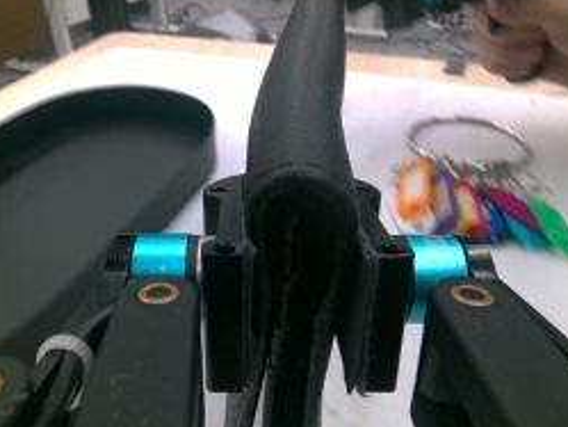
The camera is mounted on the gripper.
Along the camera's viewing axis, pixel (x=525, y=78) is 35cm out.
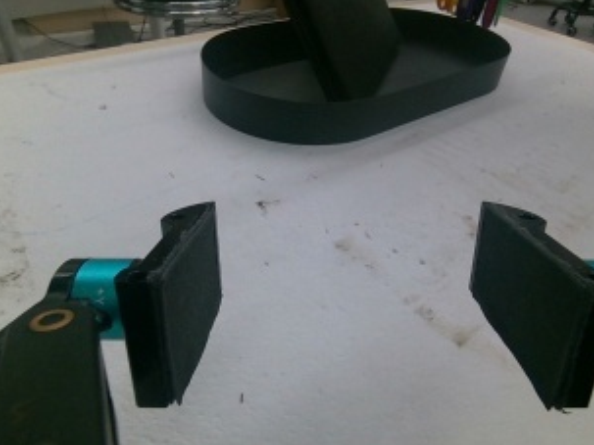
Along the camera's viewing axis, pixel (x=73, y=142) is 27cm out.
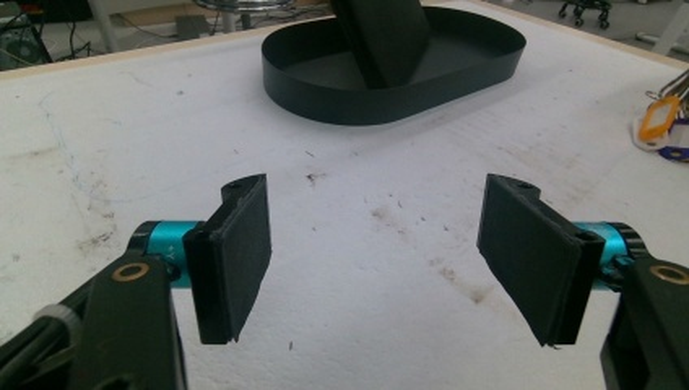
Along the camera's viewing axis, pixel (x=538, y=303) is 8cm out.
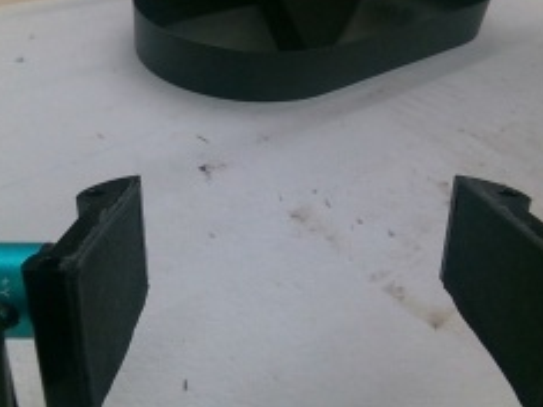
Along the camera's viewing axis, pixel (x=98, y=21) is 36cm out.
